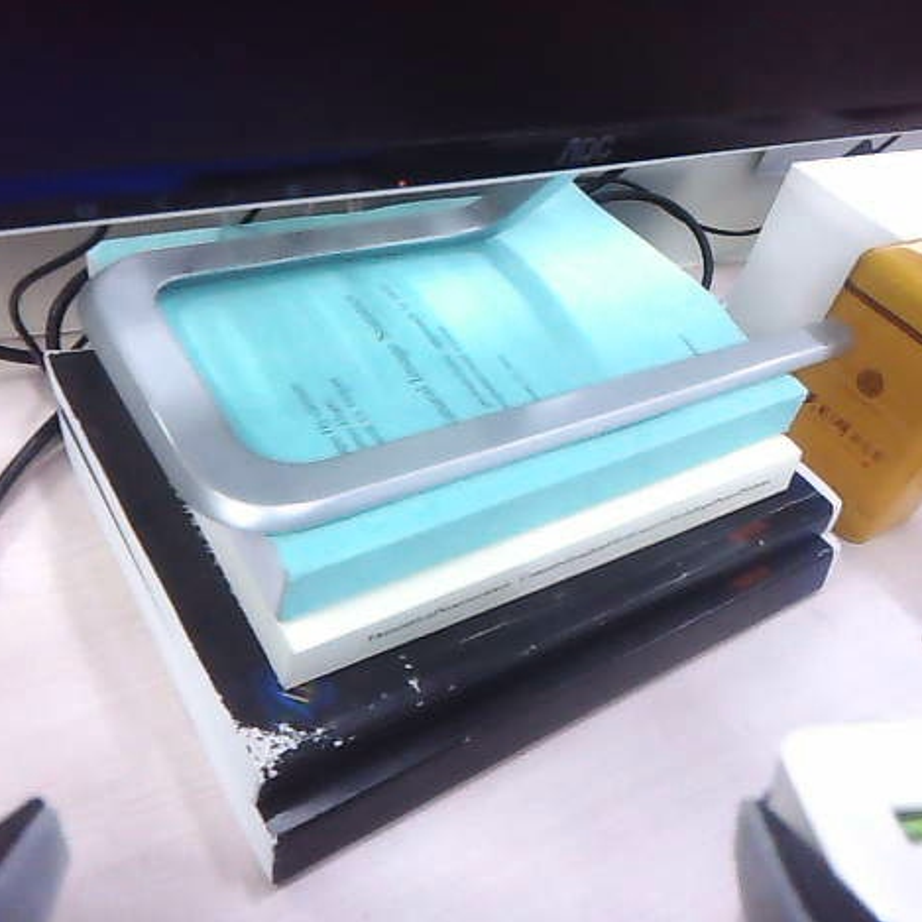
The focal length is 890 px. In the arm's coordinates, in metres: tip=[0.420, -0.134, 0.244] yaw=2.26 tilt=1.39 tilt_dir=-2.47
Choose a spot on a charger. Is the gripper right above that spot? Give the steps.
Charger: pixel (919, 820)
Going straight down, the gripper lands: below the picture
Offset right in the picture ≈ 0.058 m
Offset up in the picture ≈ 0.003 m
Picture right, in the arm's axes = (cos(yaw), sin(yaw)) = (cos(2.26), sin(2.26)) = (-0.636, 0.772)
Picture up, in the arm's axes = (-sin(yaw), cos(yaw)) = (-0.772, -0.636)
Move = offset right × picture right + offset up × picture up = 0.058 × (-0.636, 0.772) + 0.003 × (-0.772, -0.636) = (-0.039, 0.043) m
Target = tip + move = (0.420, -0.134) + (-0.039, 0.043) = (0.381, -0.091) m
Length of the move = √((-0.039)² + 0.043²) = 0.058 m
Lined up (within 0.02 m)? 0.058 ≥ 0.02, so no
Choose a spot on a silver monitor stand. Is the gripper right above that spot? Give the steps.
Silver monitor stand: pixel (427, 474)
Going straight down, the gripper lands: below the picture
Offset right in the picture ≈ 0.005 m
Offset up in the picture ≈ 0.173 m
Picture right, in the arm's axes = (cos(yaw), sin(yaw)) = (cos(2.26), sin(2.26)) = (-0.636, 0.772)
Picture up, in the arm's axes = (-sin(yaw), cos(yaw)) = (-0.772, -0.636)
Move = offset right × picture right + offset up × picture up = 0.005 × (-0.636, 0.772) + 0.173 × (-0.772, -0.636) = (-0.137, -0.106) m
Target = tip + move = (0.420, -0.134) + (-0.137, -0.106) = (0.283, -0.240) m
Length of the move = √((-0.137)² + (-0.106)²) = 0.173 m
Lined up (within 0.02 m)? 0.173 ≥ 0.02, so no
